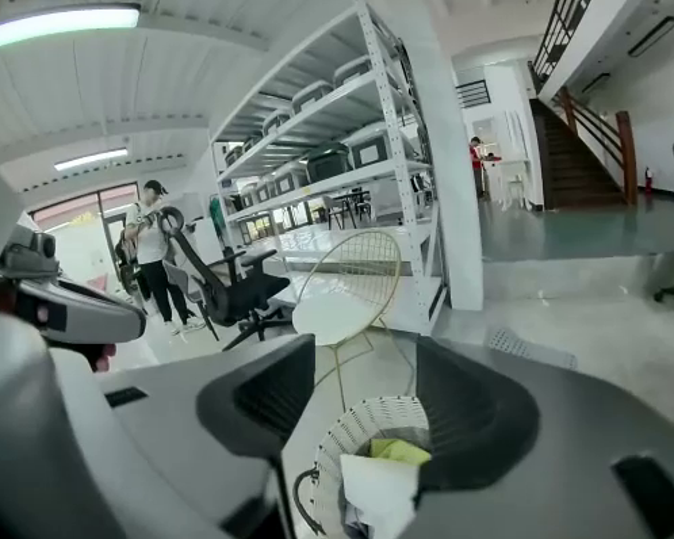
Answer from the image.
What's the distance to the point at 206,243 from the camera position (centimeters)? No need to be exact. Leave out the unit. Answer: 423
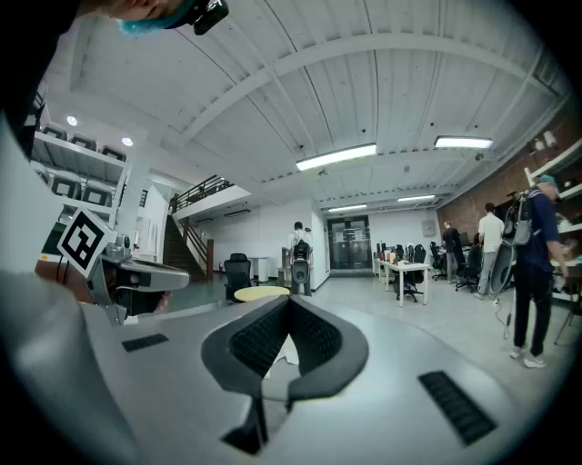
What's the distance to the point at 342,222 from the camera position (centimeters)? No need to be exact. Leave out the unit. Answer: 572
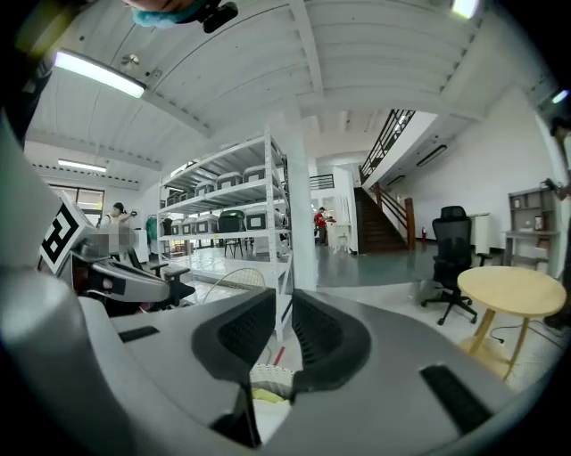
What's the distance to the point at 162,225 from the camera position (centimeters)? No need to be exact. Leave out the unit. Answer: 364
